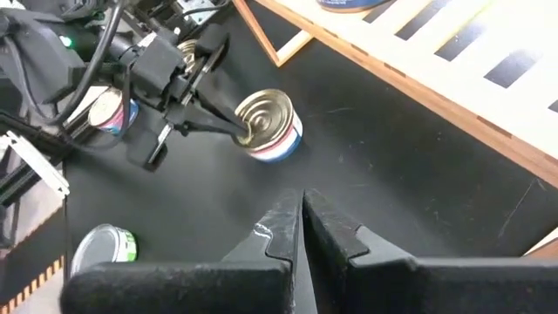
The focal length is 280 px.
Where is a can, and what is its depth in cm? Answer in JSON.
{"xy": [264, 110], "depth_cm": 35.2}
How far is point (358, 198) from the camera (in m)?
0.300
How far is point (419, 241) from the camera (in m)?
0.259
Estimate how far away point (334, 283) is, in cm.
6.9
